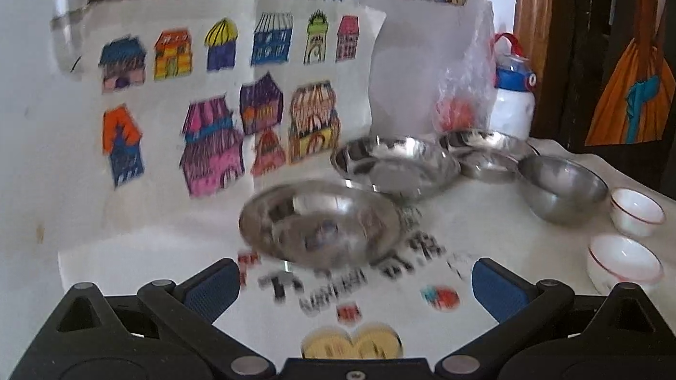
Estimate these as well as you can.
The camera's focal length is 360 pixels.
From the viewpoint of someone looking out from the camera, is the small round steel bowl at (572, 203) on their left or right? Right
To put the small round steel bowl at (572, 203) at the image centre by turning the camera, should the camera turn left or right? Right
